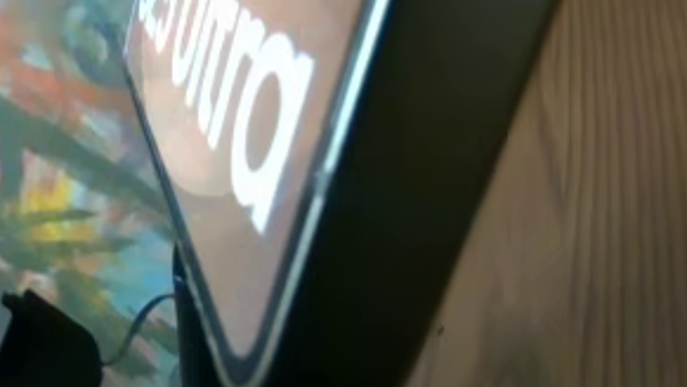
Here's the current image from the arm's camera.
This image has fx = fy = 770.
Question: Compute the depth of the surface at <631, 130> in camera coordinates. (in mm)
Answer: That's 397 mm.

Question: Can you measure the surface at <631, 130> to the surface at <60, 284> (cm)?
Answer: Looks like 117.7 cm.

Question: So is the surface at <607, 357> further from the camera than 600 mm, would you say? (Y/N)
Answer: N.

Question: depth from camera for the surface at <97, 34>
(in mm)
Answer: That's 955 mm.

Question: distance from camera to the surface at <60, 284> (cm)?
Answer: 135.3 cm from the camera.

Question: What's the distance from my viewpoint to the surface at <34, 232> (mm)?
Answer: Somewhere near 1260 mm.

